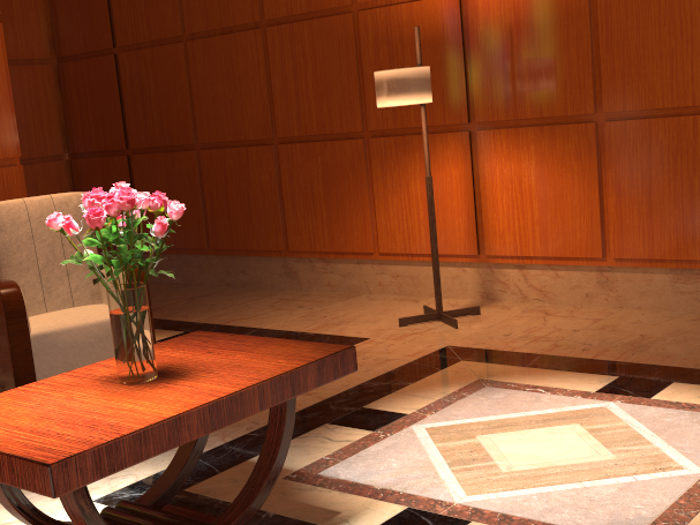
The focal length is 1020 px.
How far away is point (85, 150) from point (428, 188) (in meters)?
3.82

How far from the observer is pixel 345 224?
6.88 m

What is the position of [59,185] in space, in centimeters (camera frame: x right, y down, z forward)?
(-246, -65, 854)

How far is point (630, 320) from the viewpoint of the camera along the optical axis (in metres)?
5.51

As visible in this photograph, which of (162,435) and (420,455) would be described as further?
(420,455)

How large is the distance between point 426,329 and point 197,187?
106 inches

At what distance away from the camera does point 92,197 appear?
9.64 ft

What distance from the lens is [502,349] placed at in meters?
5.15

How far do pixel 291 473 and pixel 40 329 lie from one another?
1.82 metres

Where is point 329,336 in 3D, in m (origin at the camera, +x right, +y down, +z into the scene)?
(-0.12, 0.42, 5.77)

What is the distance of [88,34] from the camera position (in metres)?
8.18

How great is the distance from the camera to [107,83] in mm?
8140

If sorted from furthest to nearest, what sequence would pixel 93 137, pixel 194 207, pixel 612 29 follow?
1. pixel 93 137
2. pixel 194 207
3. pixel 612 29

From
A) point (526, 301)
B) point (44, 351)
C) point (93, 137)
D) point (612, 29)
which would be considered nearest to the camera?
point (44, 351)

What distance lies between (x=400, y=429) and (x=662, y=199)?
7.51 feet

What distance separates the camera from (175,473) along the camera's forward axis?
11.0 feet

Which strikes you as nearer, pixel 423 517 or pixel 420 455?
pixel 423 517

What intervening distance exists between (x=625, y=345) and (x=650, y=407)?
3.23ft

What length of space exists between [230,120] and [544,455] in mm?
4388

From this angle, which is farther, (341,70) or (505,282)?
(341,70)

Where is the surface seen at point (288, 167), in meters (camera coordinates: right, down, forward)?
(-0.43, -0.66, 7.10)

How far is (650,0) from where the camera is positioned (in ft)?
17.6

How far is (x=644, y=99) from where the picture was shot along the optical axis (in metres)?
5.47
